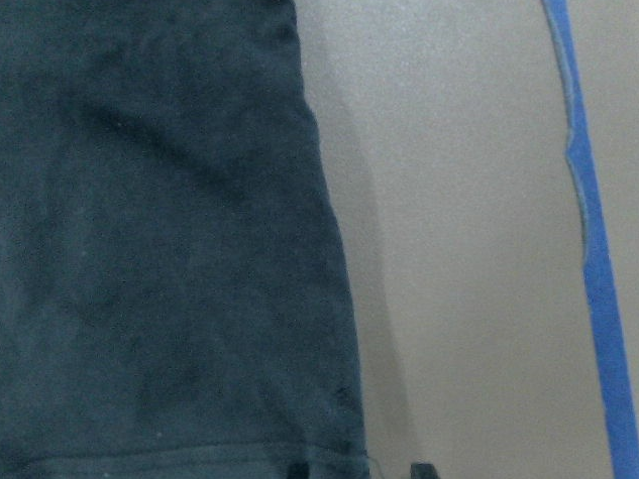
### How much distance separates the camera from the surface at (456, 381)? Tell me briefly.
About 161 mm from the camera.

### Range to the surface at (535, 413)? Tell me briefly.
Close to 158 mm.

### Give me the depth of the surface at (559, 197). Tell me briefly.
Roughly 163 mm.

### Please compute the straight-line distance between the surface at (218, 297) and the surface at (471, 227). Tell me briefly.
Close to 93 mm.

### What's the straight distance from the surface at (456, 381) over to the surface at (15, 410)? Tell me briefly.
Looks like 157 mm.

